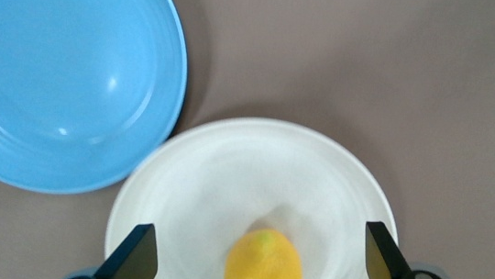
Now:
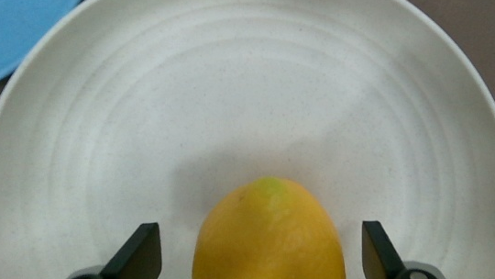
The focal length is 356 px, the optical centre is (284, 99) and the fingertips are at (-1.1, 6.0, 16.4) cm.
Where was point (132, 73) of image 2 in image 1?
[186, 171]
